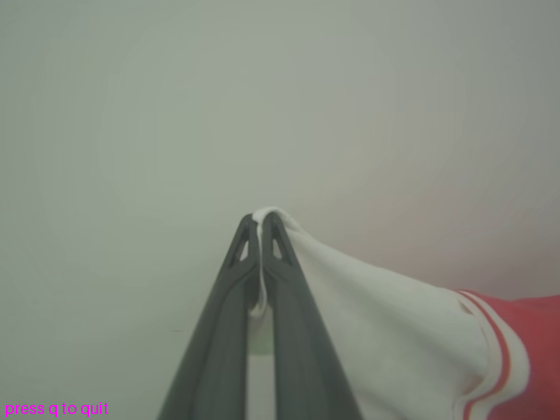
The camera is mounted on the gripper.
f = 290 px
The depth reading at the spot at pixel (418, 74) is 30.0 cm.
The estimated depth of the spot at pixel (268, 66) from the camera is 23.1 cm.
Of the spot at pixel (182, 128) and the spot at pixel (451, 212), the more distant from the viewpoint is the spot at pixel (451, 212).
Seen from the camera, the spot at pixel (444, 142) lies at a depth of 25.2 cm.
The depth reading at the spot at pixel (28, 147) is 23.2 cm.
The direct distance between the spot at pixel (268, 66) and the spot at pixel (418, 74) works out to 17.4 cm.
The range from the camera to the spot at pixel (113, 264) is 26.7 cm.
